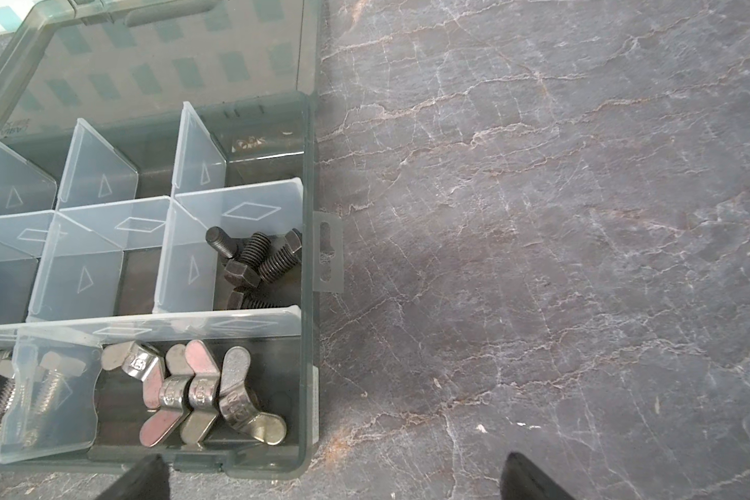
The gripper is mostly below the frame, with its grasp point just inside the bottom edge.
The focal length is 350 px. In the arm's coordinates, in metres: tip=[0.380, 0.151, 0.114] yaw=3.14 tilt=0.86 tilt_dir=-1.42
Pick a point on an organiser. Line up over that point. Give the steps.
Organiser: at (308, 286)
Going straight down, the gripper lands at: (364, 455)
Offset right in the picture ≈ -0.019 m
Offset up in the picture ≈ 0.073 m
Picture right, in the arm's axes = (cos(yaw), sin(yaw)) = (cos(3.14), sin(3.14)) = (-1.000, 0.002)
Picture up, in the arm's axes = (-sin(yaw), cos(yaw)) = (-0.002, -1.000)
Move = offset right * picture right + offset up * picture up = -0.019 * (-1.000, 0.002) + 0.073 * (-0.002, -1.000) = (0.019, -0.073) m
New position = tip + move = (0.380, 0.151) + (0.019, -0.073) = (0.399, 0.078) m
Length of the move = sqrt(0.019^2 + (-0.073)^2) = 0.075 m
Lined up before the move (within 0.02 m)? 0.075 >= 0.02, so no
